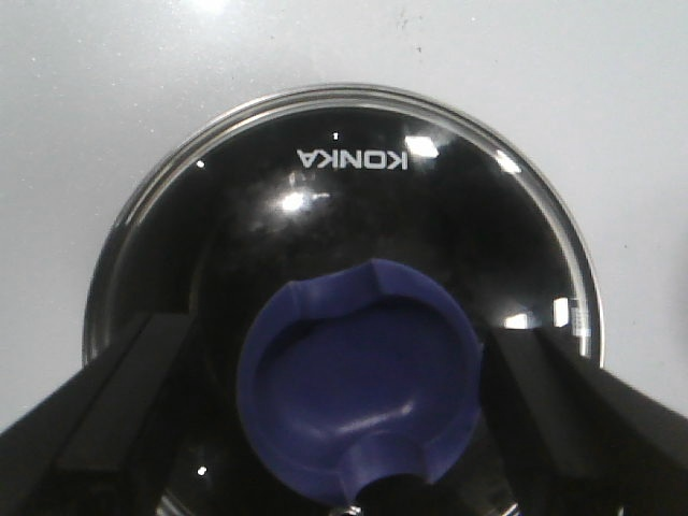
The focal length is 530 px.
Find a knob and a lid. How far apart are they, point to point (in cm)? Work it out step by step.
Knob: at (360, 376), depth ≈ 13.3 cm
Lid: at (355, 204), depth ≈ 17.2 cm
Offset across the image ≈ 4.6 cm
Depth offset = 17.2 − 13.3 = 3.9 cm
Distance = √(offset across the image² + depth offset²) = √(4.6² + 3.9²) = 6.0 cm
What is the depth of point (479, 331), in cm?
17.4
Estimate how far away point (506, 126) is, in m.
0.269
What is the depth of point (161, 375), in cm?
8.8
